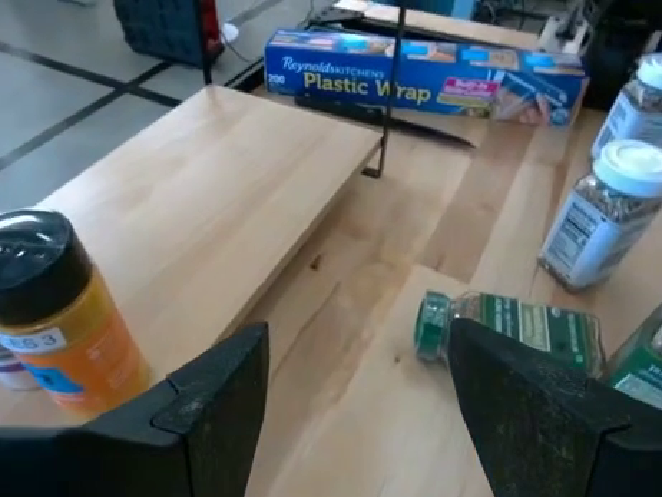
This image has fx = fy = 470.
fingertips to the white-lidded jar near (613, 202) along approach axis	19 cm
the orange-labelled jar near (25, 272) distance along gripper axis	6 cm
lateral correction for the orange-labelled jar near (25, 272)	left
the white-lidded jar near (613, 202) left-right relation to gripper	right
